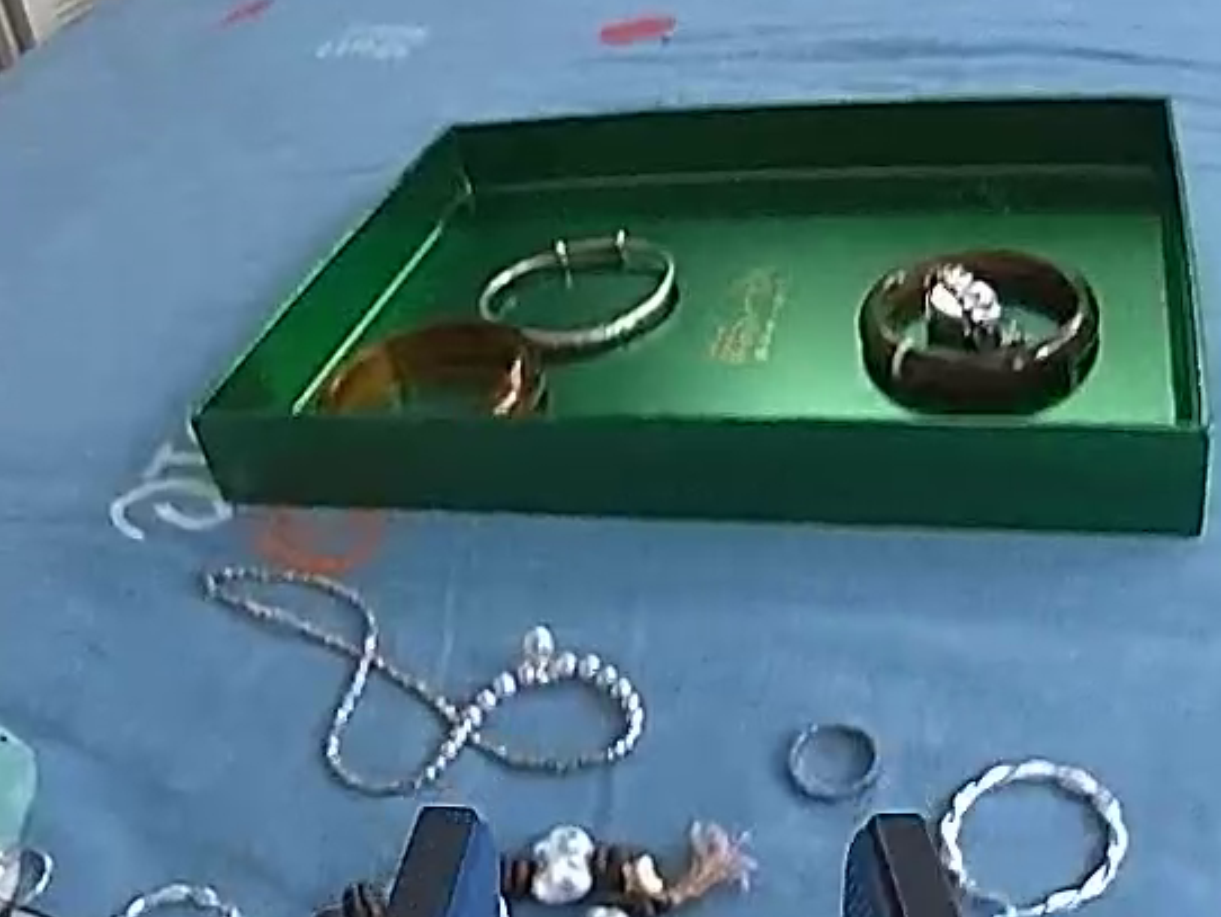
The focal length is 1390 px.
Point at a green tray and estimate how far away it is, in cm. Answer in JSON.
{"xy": [843, 449], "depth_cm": 35.6}
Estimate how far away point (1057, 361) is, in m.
0.402
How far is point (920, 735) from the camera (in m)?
0.308
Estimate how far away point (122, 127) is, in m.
0.801
